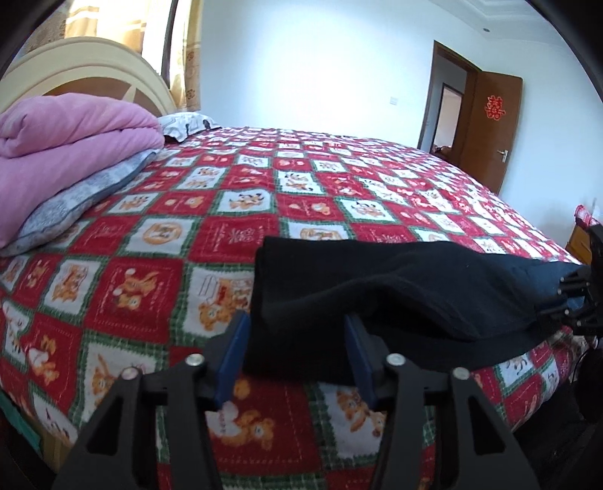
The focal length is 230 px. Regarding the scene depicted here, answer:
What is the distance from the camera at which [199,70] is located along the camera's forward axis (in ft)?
3.807

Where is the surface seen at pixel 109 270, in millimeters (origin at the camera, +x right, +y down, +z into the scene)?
(-191, 14, 181)

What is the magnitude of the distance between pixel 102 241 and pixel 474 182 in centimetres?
137.0

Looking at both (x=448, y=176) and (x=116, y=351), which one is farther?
(x=448, y=176)

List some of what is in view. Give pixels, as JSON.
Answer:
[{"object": "black pants", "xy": [396, 287]}, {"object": "brown door", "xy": [494, 124]}, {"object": "folded pink quilt", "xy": [64, 150]}]

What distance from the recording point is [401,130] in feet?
6.773

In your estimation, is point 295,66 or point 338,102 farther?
point 338,102

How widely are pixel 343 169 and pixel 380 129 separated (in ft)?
6.707

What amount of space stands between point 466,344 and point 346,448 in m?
0.126

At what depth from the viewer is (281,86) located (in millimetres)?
1689

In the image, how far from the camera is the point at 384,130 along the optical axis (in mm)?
2063

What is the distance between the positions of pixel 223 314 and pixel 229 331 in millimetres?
84

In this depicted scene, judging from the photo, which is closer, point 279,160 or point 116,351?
point 116,351

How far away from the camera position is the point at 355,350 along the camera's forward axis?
0.288 feet

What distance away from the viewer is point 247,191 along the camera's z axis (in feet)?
1.159

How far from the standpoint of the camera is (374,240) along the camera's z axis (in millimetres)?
274

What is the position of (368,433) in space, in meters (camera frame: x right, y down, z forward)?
(0.046, 0.111, 0.109)

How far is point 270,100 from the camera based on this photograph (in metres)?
1.761
